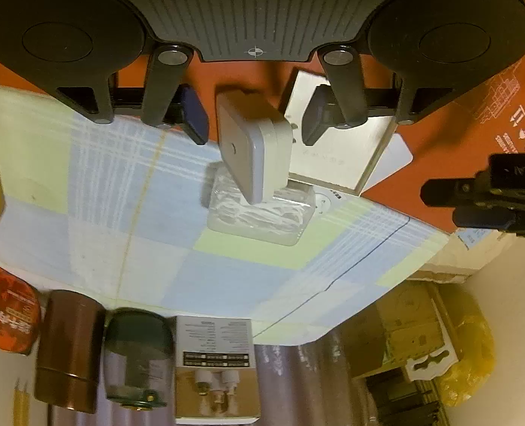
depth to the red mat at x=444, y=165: 26.1 cm
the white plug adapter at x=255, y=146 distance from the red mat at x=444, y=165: 23.1 cm
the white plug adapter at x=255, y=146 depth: 15.2 cm
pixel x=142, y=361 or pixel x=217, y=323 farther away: pixel x=217, y=323
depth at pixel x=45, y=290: 36.1 cm
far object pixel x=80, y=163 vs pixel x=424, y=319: pixel x=424, y=319
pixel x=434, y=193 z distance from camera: 15.7 cm
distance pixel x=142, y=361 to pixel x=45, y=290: 20.7 cm
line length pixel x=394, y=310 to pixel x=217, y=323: 85.6 cm
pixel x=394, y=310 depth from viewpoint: 101.1 cm
